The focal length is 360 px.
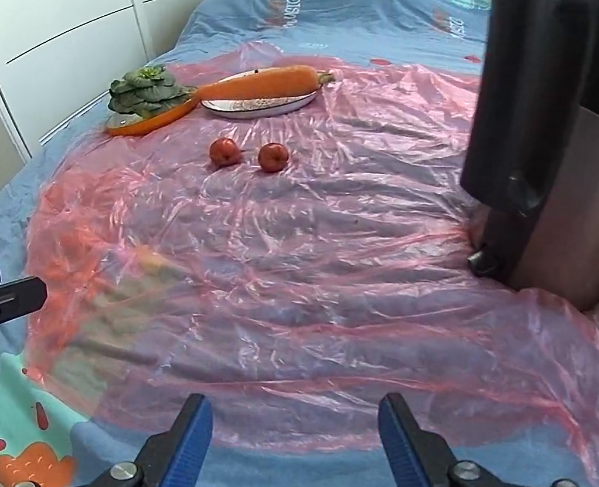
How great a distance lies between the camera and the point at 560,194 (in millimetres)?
183

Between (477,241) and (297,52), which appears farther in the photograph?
(297,52)

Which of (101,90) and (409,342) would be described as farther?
(101,90)

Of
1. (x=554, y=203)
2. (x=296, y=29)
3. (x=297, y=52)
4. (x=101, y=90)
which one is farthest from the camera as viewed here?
(x=101, y=90)

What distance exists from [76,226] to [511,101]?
1.294ft

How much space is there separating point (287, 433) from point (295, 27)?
1133 millimetres

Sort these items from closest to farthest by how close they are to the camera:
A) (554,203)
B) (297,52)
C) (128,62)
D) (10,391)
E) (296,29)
(554,203) < (10,391) < (297,52) < (296,29) < (128,62)

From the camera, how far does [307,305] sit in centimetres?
24.1

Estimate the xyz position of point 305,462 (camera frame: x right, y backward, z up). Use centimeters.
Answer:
(0.4, -16.8, -11.6)

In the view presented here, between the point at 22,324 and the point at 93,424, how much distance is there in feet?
0.507

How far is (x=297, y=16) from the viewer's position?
1.026m

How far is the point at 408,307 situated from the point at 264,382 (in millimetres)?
106

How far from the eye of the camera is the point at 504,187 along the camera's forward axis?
0.170 meters

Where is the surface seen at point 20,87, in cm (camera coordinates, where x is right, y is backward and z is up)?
(-83.1, -78.3, 52.9)

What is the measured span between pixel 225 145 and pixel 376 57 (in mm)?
454

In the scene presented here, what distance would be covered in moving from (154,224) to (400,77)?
452mm

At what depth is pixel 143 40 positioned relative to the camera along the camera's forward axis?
4.081ft

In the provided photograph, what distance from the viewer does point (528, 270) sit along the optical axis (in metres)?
0.226

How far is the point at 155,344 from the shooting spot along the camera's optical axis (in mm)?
234

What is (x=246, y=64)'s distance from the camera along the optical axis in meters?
0.646

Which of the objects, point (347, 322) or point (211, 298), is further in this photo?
point (211, 298)

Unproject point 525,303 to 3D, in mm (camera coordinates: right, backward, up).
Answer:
(155, -210, -35)

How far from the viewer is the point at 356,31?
90.3cm
